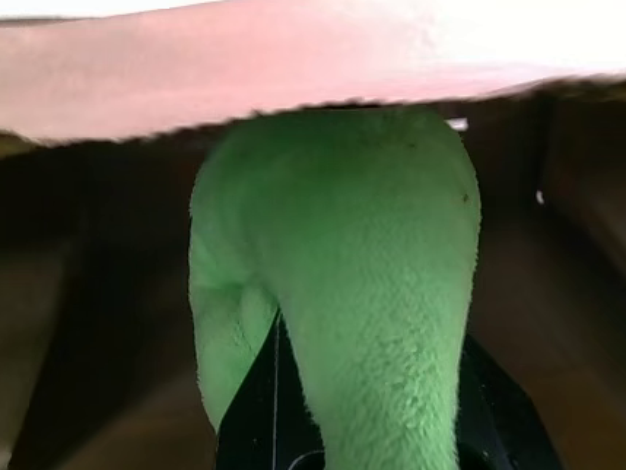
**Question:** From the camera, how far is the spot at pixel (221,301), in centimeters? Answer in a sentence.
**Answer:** The camera is 10.2 cm from the spot at pixel (221,301).

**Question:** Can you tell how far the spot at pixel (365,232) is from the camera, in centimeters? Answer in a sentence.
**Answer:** I'd say 6.6 cm.

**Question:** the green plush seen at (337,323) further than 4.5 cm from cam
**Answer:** yes

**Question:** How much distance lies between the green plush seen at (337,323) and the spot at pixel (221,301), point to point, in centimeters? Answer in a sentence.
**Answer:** That's roughly 4.4 cm.

